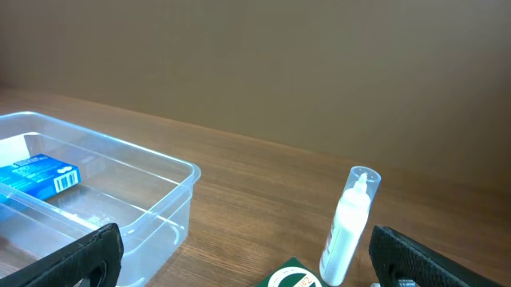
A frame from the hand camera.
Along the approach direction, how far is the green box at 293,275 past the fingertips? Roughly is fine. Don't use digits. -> Twelve centimetres
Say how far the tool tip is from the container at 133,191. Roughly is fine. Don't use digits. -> Thirty-three centimetres
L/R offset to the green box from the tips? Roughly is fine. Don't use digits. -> Right four centimetres
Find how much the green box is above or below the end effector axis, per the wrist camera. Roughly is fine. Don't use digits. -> Down seventeen centimetres
